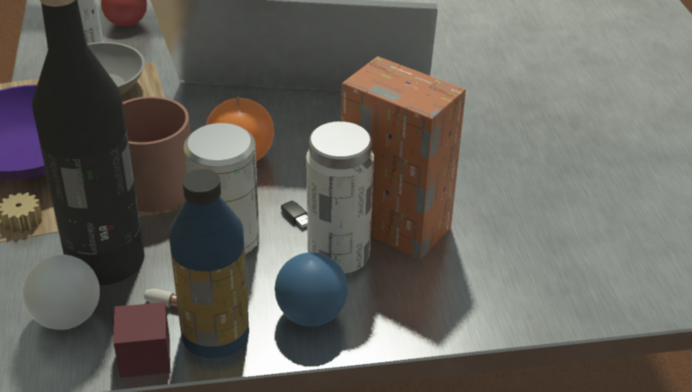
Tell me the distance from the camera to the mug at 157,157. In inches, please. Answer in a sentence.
That's 39.7in.

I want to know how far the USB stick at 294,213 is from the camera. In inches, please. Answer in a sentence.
I'd estimate 40.9in.

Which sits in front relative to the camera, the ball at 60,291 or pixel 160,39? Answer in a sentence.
The ball at 60,291 is closer.

